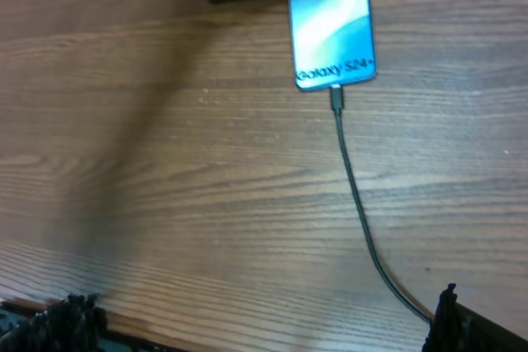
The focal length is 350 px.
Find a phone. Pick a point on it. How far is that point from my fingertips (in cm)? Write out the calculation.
Where the fingertips would meet: pixel (266, 316), depth ~ 9.5 cm
Phone: pixel (331, 24), depth ~ 32.0 cm
Ahead = object depth - fingertip depth = 32.0 - 9.5 = 22.5 cm
Right of the fingertips ~ 6.1 cm
Down from the fingertips ~ -18.8 cm
Distance = sqrt(ahead**2 + right**2 + down**2) = sqrt(22.5**2 + 6.1**2 + (-18.8)**2) = 29.9 cm
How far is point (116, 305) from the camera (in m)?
0.408
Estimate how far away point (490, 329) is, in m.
0.073
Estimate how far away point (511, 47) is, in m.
0.277
